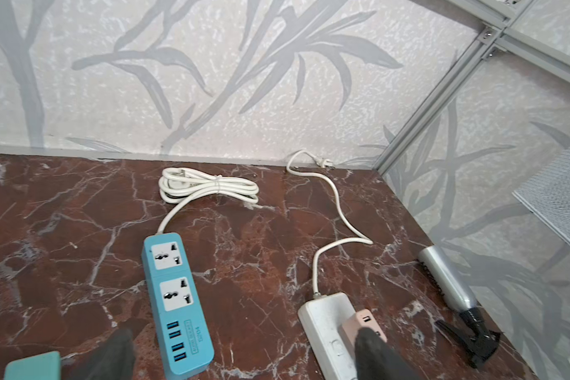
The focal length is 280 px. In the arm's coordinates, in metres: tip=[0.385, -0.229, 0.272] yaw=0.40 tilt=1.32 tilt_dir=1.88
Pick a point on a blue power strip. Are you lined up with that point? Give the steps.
Blue power strip: at (178, 316)
Where the gripper would land if lowered vertically: below the picture
Gap right in the picture: about 0.003 m
Gap up in the picture: about 0.110 m
Picture right, in the arm's axes = (cos(yaw), sin(yaw)) = (cos(0.40), sin(0.40)) = (0.921, 0.389)
Picture up, in the arm's axes = (-sin(yaw), cos(yaw)) = (-0.389, 0.921)
Move = gap right * picture right + gap up * picture up = 0.003 * (0.921, 0.389) + 0.110 * (-0.389, 0.921) = (-0.040, 0.102) m
New position = tip + move = (0.385, -0.229) + (-0.040, 0.102) = (0.345, -0.127) m
Distance to move = sqrt((-0.040)^2 + 0.102^2) = 0.110 m
Lined up (within 0.02 m)? 0.110 >= 0.02, so no
